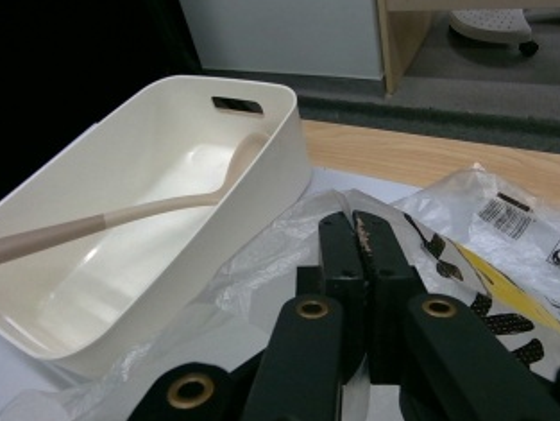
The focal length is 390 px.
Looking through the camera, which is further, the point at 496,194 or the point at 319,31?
the point at 319,31

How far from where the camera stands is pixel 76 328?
0.352 metres

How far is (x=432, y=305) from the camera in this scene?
0.067 m

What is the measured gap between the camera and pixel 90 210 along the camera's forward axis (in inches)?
16.10

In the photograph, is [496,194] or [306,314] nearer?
[306,314]

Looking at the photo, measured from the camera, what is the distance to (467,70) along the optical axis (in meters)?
1.458

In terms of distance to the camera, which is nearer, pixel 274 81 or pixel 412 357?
pixel 412 357

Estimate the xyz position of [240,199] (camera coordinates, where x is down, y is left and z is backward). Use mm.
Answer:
(-8, 28, -286)

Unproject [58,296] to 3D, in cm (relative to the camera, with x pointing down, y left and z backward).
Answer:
(8.1, 20.9, -38.5)

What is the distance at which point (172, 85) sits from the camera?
430 millimetres

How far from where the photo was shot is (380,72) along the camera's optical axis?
56.38 inches

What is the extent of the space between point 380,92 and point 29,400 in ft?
4.759

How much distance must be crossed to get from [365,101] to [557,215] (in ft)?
4.348

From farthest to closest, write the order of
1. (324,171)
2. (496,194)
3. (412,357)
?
(324,171) > (496,194) > (412,357)

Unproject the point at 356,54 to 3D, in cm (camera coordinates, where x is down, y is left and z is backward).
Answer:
(-57.6, -28.6, -141.5)

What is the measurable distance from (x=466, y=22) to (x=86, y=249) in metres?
1.642

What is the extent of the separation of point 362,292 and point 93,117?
1.354 metres

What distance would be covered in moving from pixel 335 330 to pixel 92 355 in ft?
0.689

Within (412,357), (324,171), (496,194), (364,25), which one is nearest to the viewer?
(412,357)

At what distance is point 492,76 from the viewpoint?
1393 mm

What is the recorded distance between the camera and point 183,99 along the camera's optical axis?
0.439 m

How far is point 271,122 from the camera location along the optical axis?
39.4cm

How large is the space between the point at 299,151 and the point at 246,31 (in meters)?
1.351
